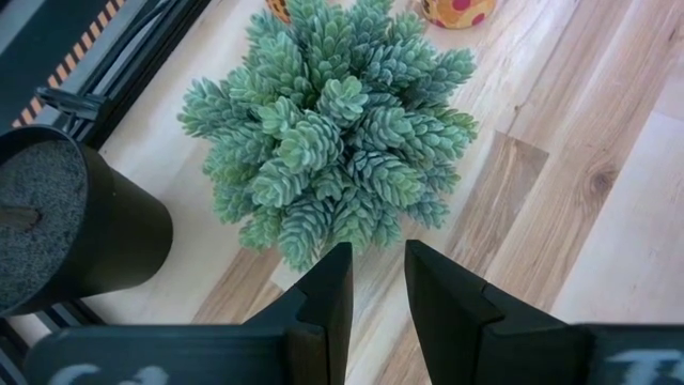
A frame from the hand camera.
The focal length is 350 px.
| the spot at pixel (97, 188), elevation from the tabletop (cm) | 9 |
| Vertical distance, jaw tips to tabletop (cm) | 14 |
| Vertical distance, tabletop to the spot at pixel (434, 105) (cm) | 10 |
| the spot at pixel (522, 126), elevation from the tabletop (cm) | 0 |
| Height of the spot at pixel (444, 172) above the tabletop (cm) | 7 |
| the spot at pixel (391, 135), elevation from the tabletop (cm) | 12 |
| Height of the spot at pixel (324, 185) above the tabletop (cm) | 11 |
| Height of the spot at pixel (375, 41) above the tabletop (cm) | 12 |
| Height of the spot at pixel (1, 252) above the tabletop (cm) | 8 |
